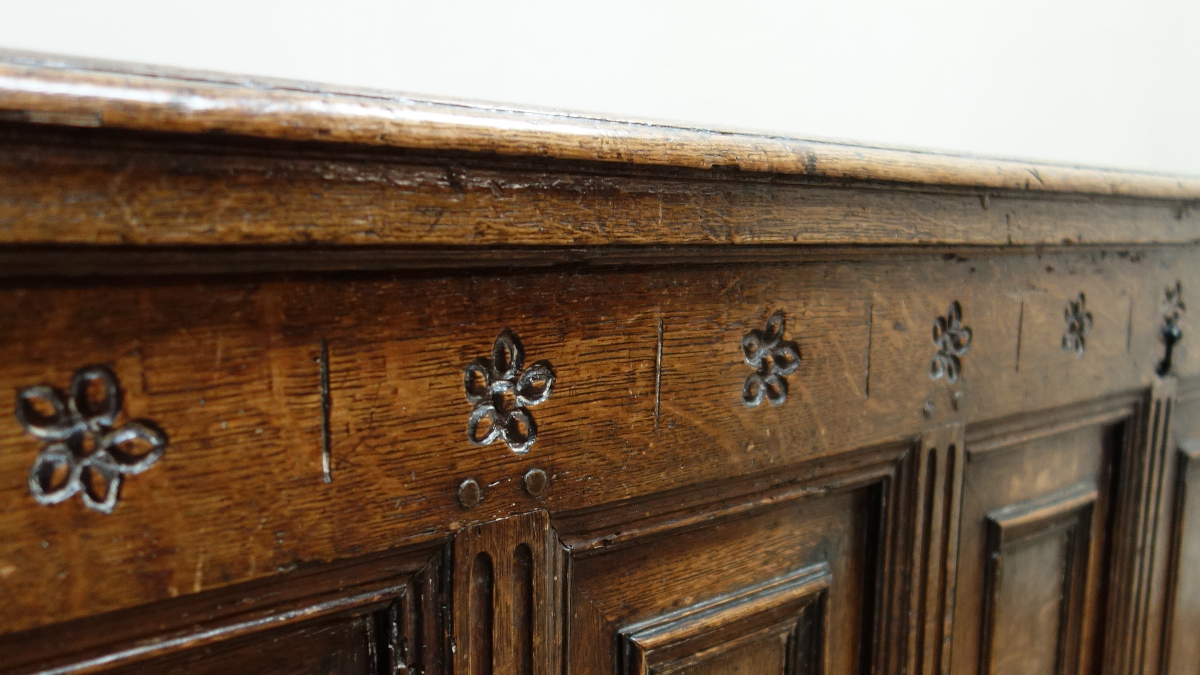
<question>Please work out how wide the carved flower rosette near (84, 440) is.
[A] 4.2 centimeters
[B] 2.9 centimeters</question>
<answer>A</answer>
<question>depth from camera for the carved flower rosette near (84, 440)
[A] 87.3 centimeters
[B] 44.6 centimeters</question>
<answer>B</answer>
